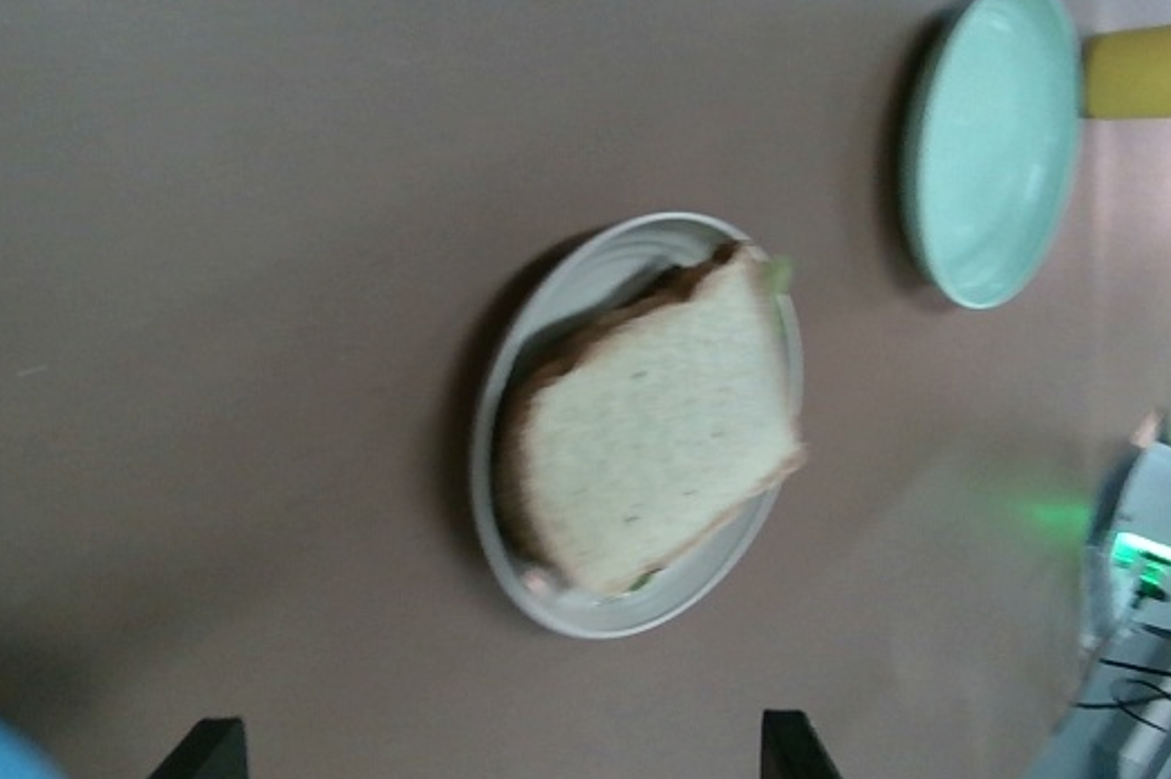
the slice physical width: 14.9cm.
